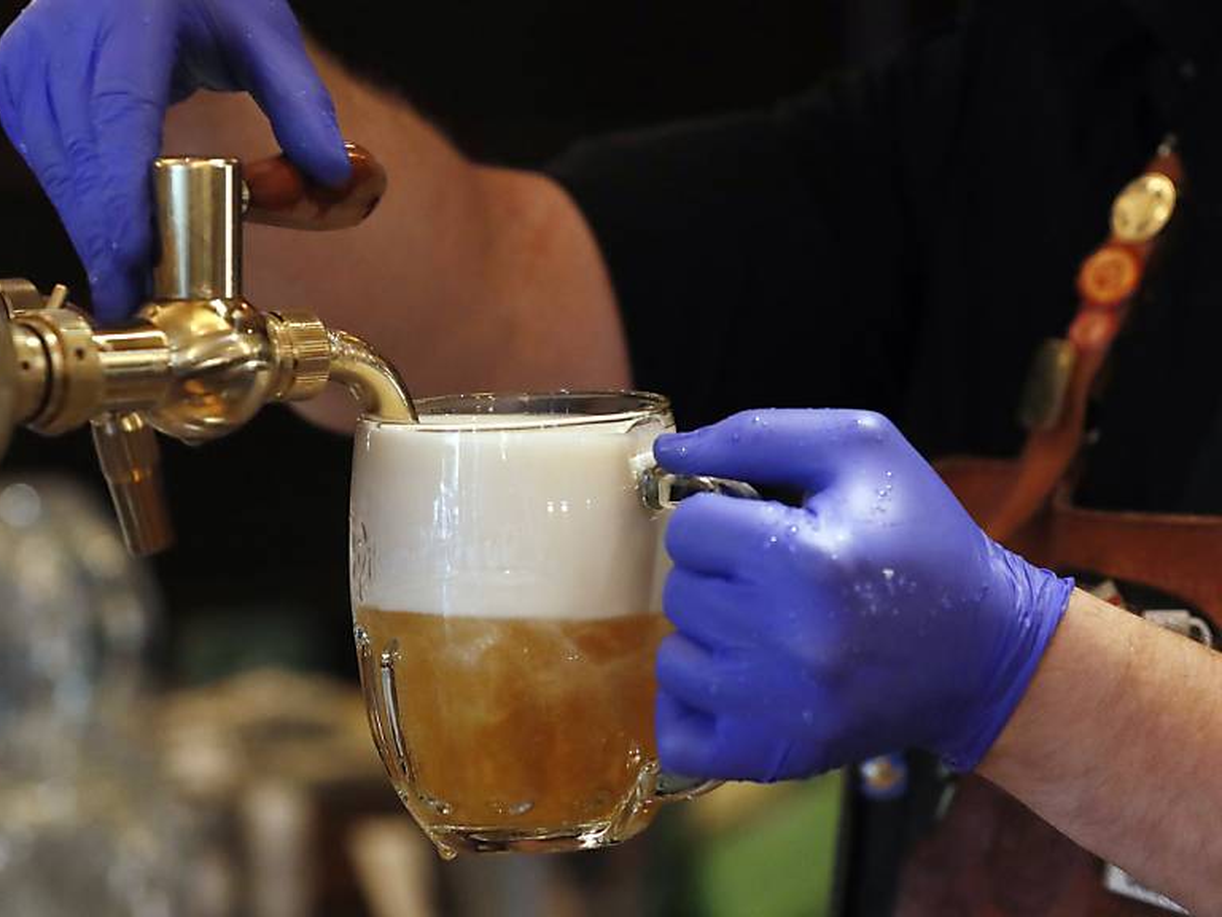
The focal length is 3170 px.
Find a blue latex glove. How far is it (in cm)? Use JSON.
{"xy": [834, 604], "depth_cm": 90.0}
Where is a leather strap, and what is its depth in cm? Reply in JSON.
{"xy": [1090, 346], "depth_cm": 129.2}
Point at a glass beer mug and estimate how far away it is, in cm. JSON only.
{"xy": [517, 613], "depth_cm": 95.2}
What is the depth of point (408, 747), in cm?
99.2
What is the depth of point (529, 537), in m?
0.955
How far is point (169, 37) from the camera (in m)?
0.997
